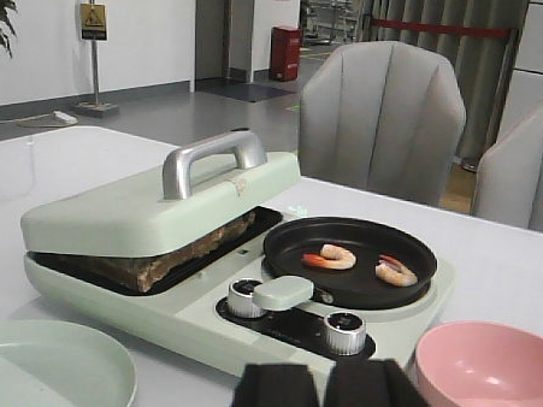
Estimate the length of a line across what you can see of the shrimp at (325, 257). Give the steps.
Actual size ≈ 5.3 cm
Endpoints: (302, 257), (355, 257)
Size in the image = 355 - 302 = 53 px
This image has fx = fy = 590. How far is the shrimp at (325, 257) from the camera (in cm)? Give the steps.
Distance = focal length · actual size / size in the image = 590 · 5.3 / 53 = 59.0 cm
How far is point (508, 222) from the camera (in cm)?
127.8
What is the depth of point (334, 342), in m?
0.432
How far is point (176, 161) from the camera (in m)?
0.484
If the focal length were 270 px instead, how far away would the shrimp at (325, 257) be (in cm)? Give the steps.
Distance = focal length · actual size / size in the image = 270 · 5.3 / 53 = 27.0 cm
